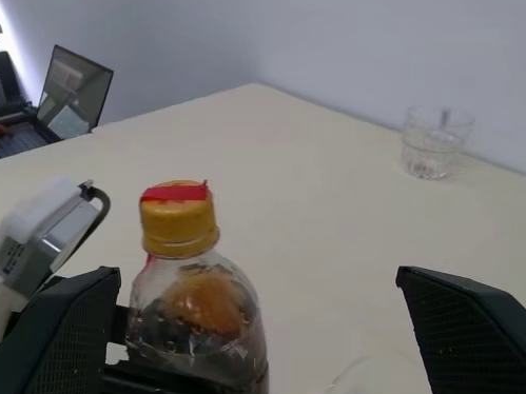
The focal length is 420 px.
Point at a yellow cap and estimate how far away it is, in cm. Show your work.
Position in the image: (176, 208)
Opposite edges: (176, 182), (182, 257)
Size in pixels = sqrt((182 - 176)^2 + (257 - 182)^2) = 75 px
True size: about 2.9 cm
Distance = focal length * true size / size in pixels = 420 * 2.9 / 75 = 16.2 cm
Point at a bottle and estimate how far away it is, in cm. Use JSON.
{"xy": [195, 321], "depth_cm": 16.9}
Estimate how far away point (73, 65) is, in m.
0.933
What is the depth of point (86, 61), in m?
0.899
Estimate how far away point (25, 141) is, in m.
0.975
